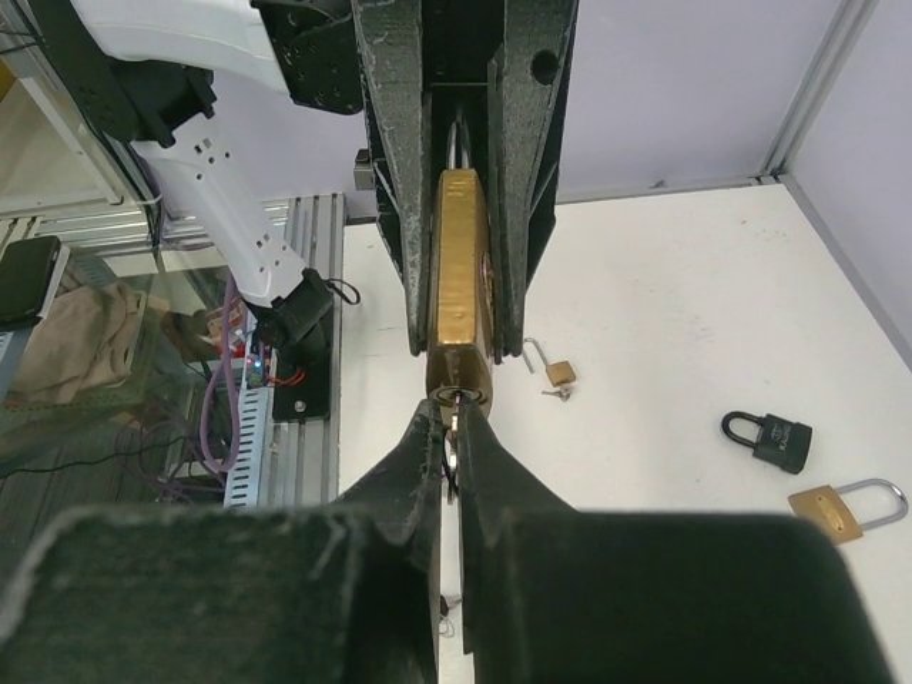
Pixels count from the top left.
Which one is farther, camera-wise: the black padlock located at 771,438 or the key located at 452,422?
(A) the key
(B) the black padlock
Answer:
(B) the black padlock
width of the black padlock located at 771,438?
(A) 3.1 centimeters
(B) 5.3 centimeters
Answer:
(B) 5.3 centimeters
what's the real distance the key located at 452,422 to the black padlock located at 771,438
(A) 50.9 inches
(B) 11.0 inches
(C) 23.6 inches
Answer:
(C) 23.6 inches
